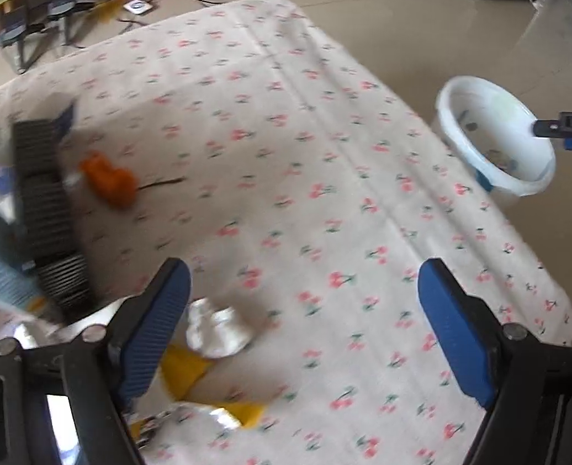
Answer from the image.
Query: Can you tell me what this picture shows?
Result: It shows a gripper's two fingers over a patterned cloth scattered with crumpled bits and other items, with a white container near the top right.
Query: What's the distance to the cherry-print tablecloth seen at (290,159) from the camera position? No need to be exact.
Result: About 285 millimetres.
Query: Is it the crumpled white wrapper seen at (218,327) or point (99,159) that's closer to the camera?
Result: The crumpled white wrapper seen at (218,327).
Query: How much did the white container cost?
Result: The photo can't tell me that.
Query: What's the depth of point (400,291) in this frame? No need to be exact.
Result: About 247 millimetres.
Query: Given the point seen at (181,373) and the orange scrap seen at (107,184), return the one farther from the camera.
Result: The orange scrap.
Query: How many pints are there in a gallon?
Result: Eight pints.
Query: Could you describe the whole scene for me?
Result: A pale cloth with a small reddish print covers most of the view, and two dark gripper fingers with blue pads reach in from the bottom corners. Crumpled white and yellow pieces, an orange bit and some dark objects are gathered on the left. A round white container stands near the top right, beyond the edge of the cloth.
